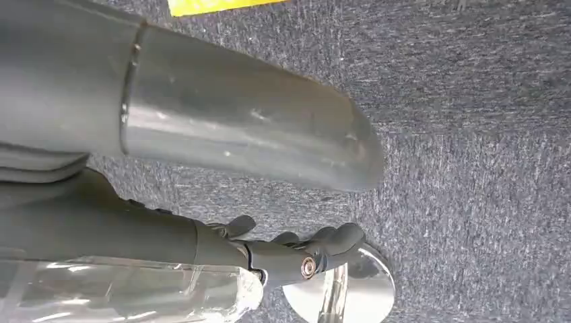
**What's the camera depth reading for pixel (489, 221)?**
Around 25.1 in.

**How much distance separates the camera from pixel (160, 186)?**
The depth is 32.0 in.

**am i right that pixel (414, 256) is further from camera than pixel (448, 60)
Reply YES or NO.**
YES

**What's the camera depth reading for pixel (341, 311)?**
Pixel (341, 311) sits about 26.7 in away.

